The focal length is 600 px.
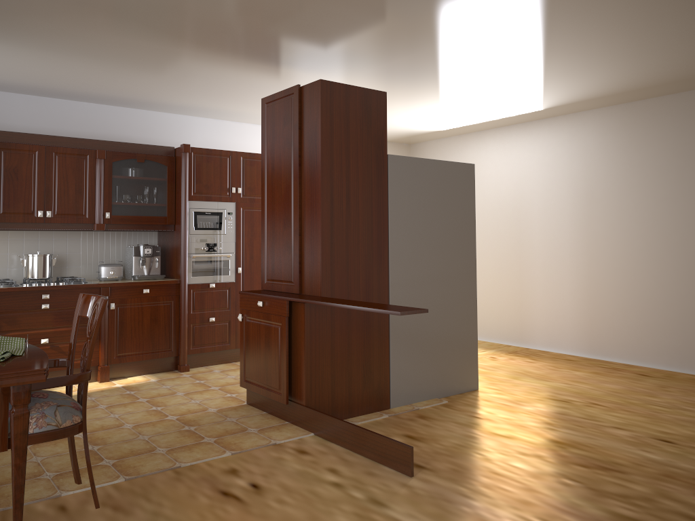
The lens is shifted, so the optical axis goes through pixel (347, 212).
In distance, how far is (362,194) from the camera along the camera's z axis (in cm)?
402

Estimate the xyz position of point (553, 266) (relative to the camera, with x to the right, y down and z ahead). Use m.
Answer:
(2.15, 0.57, 6.27)

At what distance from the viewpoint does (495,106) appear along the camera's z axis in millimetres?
5821

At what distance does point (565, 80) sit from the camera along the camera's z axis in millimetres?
4878

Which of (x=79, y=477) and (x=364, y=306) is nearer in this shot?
(x=79, y=477)

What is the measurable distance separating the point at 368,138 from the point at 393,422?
1.86m

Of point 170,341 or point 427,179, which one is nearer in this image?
point 427,179

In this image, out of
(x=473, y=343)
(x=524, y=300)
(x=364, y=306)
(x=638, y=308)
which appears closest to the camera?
(x=364, y=306)

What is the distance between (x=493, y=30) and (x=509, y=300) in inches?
148

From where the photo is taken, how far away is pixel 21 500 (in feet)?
6.06

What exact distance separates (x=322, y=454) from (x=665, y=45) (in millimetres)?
3406

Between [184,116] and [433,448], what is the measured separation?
4.18m

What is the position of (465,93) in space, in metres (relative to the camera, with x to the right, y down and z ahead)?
(1.04, -1.05, 5.28)

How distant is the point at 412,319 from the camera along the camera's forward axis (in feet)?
14.0

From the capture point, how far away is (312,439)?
11.5ft

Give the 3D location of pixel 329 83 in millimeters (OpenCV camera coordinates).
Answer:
(-117, -836, 3896)

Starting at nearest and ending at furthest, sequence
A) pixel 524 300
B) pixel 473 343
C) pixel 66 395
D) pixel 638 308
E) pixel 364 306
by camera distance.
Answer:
pixel 66 395 → pixel 364 306 → pixel 473 343 → pixel 638 308 → pixel 524 300

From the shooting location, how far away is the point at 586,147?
6013mm

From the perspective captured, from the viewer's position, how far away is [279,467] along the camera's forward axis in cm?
306

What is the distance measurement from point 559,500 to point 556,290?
12.5 ft

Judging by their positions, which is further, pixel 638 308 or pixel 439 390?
pixel 638 308

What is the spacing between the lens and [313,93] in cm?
392

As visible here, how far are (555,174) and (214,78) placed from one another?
3.63 meters
